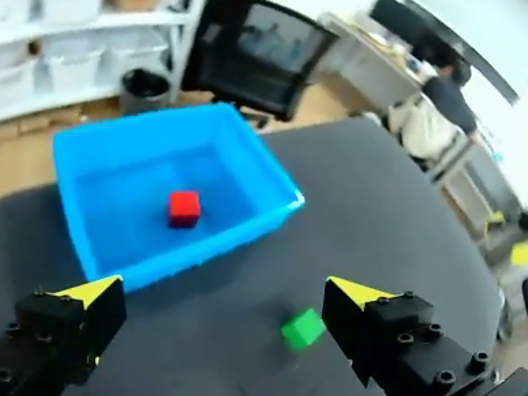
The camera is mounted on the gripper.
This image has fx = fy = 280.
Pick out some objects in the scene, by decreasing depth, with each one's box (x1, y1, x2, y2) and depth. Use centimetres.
- black trash can: [120, 68, 171, 116]; 134.0 cm
- white plastic bin: [106, 27, 168, 79]; 131.7 cm
- white plastic bin: [44, 33, 106, 91]; 105.8 cm
- blue plastic bin: [53, 104, 305, 292]; 31.4 cm
- red cube: [168, 191, 201, 229]; 28.5 cm
- green cube: [282, 309, 326, 350]; 23.9 cm

